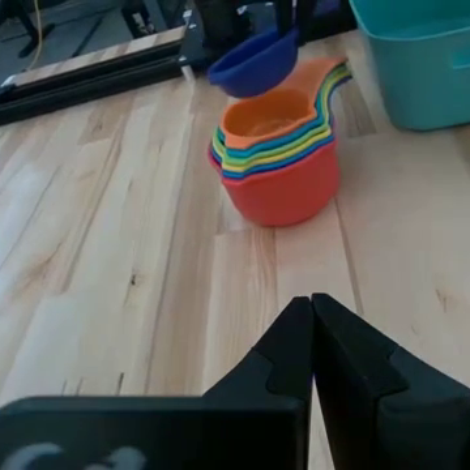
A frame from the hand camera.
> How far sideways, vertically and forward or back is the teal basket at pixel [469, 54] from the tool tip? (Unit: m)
Right by 0.115 meters; up by 0.075 meters; forward by 0.193 meters.
